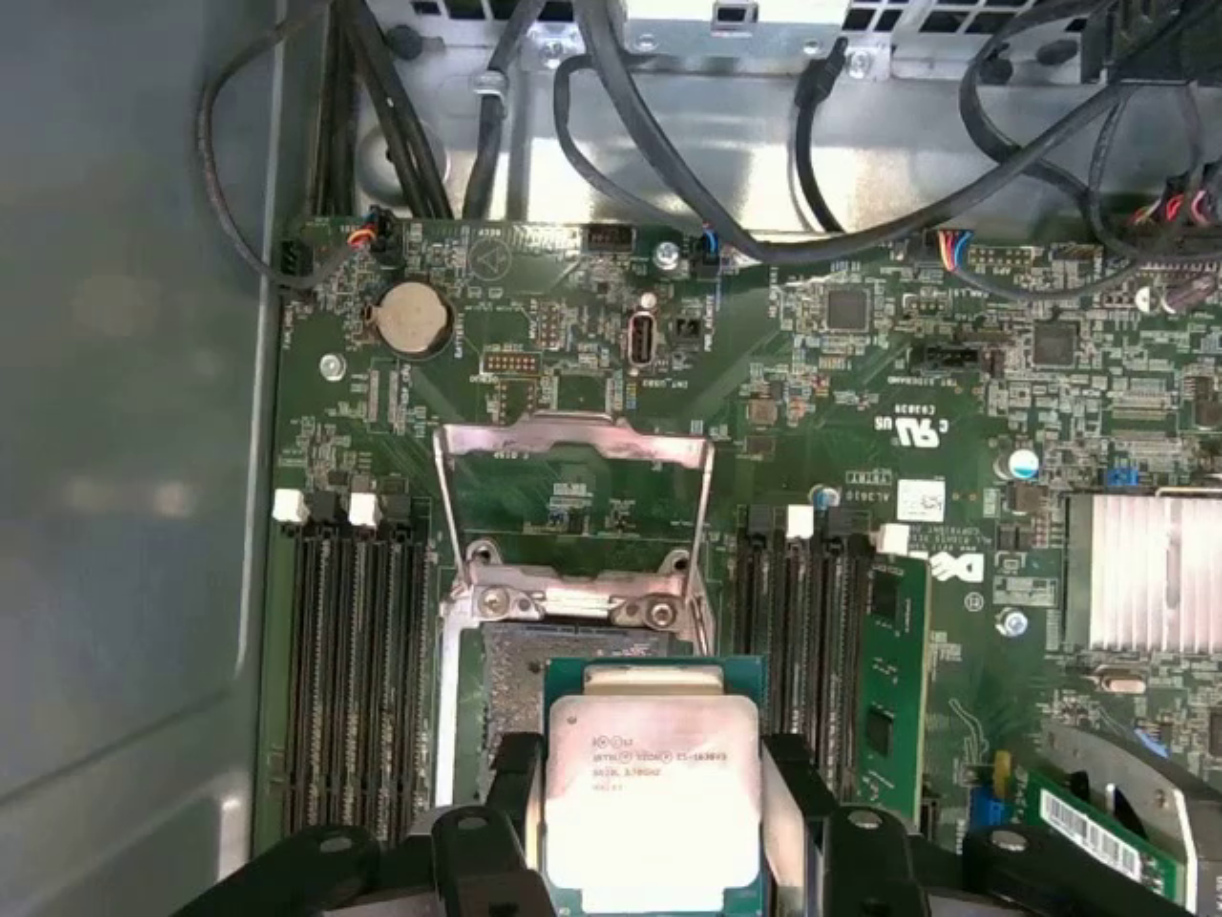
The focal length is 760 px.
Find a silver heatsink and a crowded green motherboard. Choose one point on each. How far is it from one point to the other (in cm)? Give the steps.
Silver heatsink: at (1142, 553), depth ≈ 19.8 cm
Crowded green motherboard: at (948, 459), depth ≈ 21.1 cm
Difference in the image plane ≈ 5.2 cm
Depth difference = 21.1 − 19.8 = 1.3 cm
Straight-line distance = √(difference in the image plane² + depth difference²) = √(5.2² + 1.3²) = 5.4 cm
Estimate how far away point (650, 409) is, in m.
0.21
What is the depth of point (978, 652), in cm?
21.0
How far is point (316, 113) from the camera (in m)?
0.23
